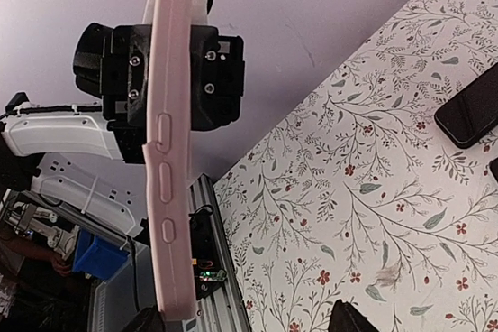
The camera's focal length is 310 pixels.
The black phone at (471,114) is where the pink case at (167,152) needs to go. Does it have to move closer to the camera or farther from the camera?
farther
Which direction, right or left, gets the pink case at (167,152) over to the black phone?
right
